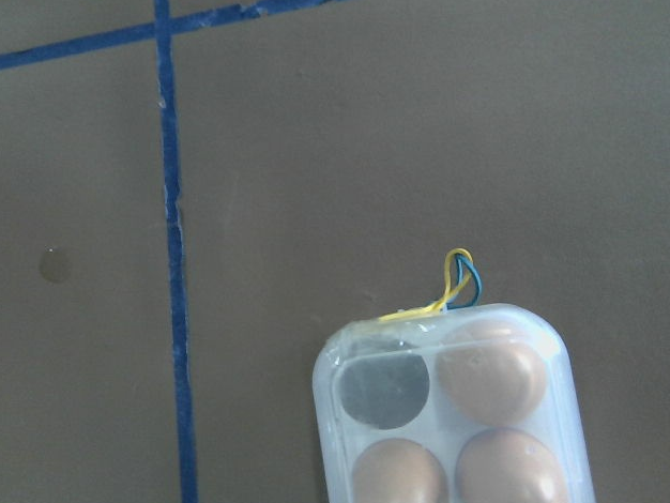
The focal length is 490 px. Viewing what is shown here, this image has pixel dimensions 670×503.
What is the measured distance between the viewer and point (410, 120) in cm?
26.1

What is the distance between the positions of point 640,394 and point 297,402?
0.550 feet

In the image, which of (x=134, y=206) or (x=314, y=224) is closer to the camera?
(x=314, y=224)

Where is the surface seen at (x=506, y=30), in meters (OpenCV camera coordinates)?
(0.088, -0.114, 0.254)

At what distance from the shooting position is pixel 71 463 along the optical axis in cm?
28.7

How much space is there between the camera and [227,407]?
27.1cm

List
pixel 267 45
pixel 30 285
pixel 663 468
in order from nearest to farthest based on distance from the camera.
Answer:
1. pixel 663 468
2. pixel 267 45
3. pixel 30 285

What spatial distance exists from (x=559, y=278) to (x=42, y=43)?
33.1 centimetres

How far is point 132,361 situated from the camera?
28.3cm

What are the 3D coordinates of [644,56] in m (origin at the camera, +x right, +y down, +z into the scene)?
(0.152, -0.096, 0.241)

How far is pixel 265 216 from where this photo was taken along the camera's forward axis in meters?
0.273

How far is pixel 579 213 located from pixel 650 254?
37mm

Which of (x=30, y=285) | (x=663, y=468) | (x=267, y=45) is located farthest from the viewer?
(x=30, y=285)

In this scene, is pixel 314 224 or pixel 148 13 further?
pixel 148 13

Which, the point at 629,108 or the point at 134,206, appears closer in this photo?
the point at 629,108

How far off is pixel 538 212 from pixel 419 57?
0.102 m

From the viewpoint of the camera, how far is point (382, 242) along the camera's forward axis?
0.853 ft

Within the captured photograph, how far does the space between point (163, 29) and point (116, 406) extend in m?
0.221

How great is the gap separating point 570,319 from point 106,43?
30.3 centimetres

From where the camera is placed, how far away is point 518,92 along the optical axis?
25.1 centimetres

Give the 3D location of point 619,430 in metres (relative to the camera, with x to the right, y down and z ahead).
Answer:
(0.134, 0.085, 0.233)

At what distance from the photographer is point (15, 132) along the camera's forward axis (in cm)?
30.7

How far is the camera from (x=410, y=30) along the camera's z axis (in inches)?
10.38
